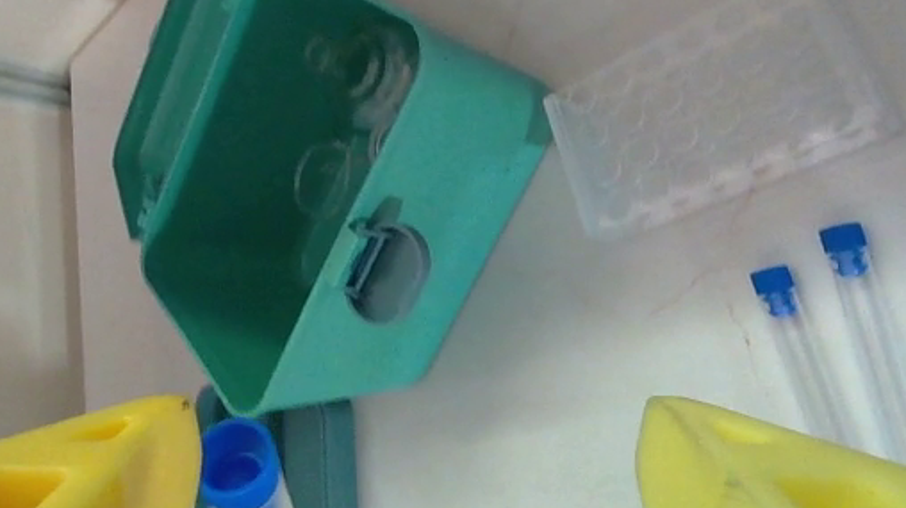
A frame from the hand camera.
Prompt: With a gradient filter shading the upper part of the frame, which of the blue cap located at (844, 243) or the tube located at (245, 494) receives heavier shading?
Response: the blue cap

Prompt: If you spun the picture half a turn, which of the blue cap located at (844, 243) or the tube located at (245, 494) would sit higher in the frame?
Response: the tube

Prompt: Cutting a strip off one side of this photo to lose the blue cap located at (844, 243) but keep the tube located at (245, 494), which side should I cut, left or right?
Response: right

Prompt: If two balls were rolled at equal speed straight from the camera, one to the tube located at (245, 494) and one to the blue cap located at (844, 243), which object would be hit first, the tube located at (245, 494) or the blue cap located at (844, 243)?
Response: the tube

Prompt: If the picture were rotated 90 degrees clockwise, would the blue cap located at (844, 243) appear below or above the tube located at (245, 494)?
Response: below

